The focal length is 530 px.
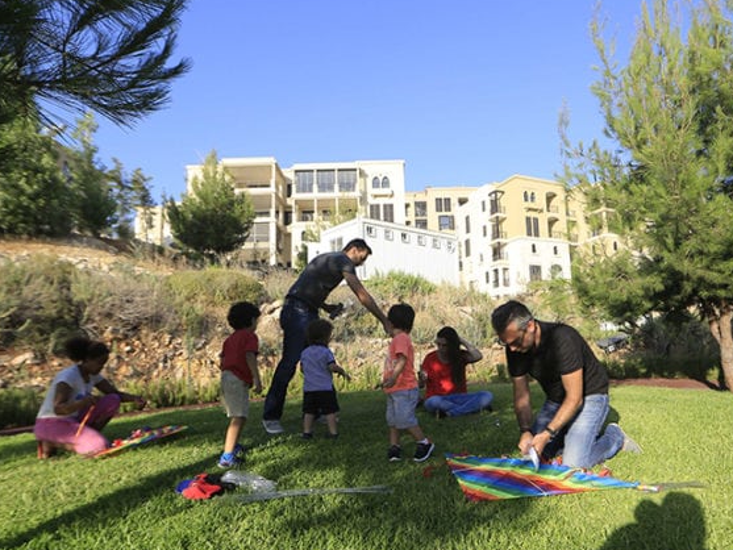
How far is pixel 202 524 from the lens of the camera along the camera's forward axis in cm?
307

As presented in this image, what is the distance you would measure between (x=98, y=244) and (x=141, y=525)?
2364 cm

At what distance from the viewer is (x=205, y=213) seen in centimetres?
3234

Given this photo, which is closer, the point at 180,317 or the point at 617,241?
the point at 617,241

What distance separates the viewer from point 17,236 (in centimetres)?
2119

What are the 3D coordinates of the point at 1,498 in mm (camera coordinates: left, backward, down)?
(2667, -4040, 1650)

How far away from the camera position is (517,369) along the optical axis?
14.3ft

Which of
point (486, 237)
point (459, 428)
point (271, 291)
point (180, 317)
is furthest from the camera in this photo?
point (486, 237)

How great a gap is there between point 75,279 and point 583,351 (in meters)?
13.1

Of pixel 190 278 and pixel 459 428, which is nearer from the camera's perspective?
pixel 459 428

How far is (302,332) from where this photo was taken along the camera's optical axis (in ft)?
19.2

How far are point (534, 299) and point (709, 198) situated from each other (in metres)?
11.0

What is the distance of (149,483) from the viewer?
406cm

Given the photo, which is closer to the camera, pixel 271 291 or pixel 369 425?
pixel 369 425

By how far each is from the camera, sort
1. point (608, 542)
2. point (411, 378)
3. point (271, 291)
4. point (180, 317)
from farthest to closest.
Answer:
1. point (271, 291)
2. point (180, 317)
3. point (411, 378)
4. point (608, 542)

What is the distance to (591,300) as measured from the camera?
448 inches

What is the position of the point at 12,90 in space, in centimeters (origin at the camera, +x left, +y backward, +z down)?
(219, -357, -114)

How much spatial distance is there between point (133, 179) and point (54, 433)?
39.2m

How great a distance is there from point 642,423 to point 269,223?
50.2 meters

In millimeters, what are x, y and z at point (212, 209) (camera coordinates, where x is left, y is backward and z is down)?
(9013, -32578, -3769)

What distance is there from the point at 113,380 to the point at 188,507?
9.92 meters

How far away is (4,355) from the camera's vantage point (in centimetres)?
1213

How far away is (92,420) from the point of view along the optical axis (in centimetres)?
585
